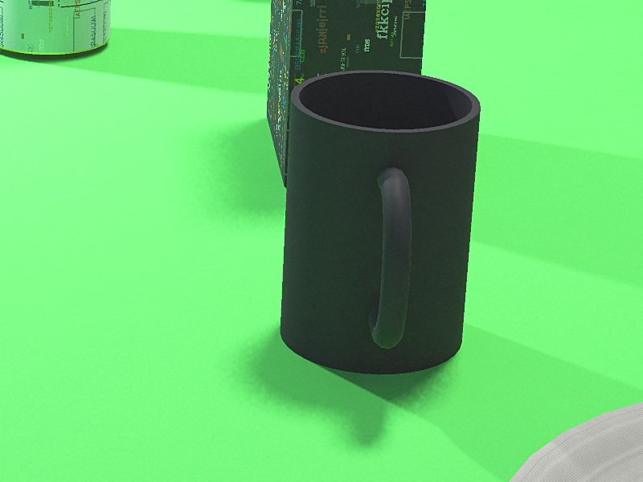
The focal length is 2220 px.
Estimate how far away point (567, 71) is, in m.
1.155
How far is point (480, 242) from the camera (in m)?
0.933
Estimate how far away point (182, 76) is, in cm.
111.6
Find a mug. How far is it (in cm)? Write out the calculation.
Position in the image: (378, 220)
Opposite edges: (373, 374), (387, 70)
Size in the image = sqrt((387 - 373)^2 + (374 - 70)^2) = 304 px
True size ≈ 11.6 cm
Distance = focal length * true size / size in the image = 2220 * 11.6 / 304 = 84.7 cm
